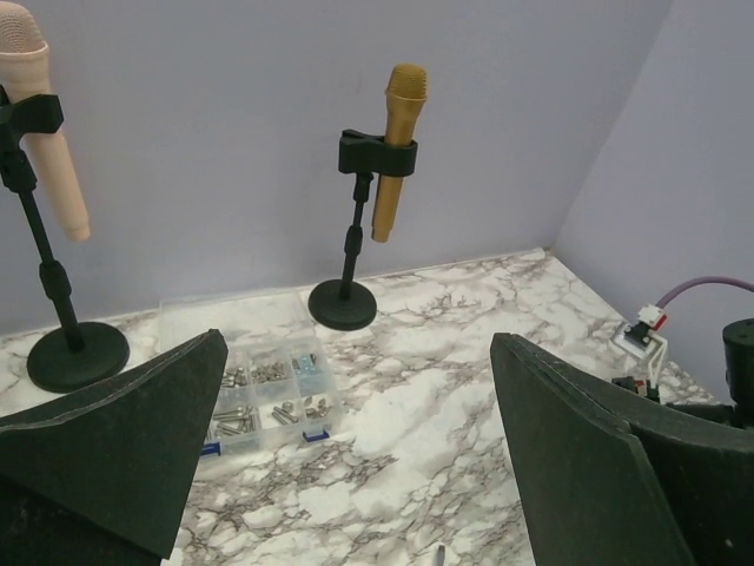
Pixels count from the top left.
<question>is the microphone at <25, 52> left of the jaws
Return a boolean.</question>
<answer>True</answer>
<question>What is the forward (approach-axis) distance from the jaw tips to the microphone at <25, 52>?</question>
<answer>~12.7 in</answer>
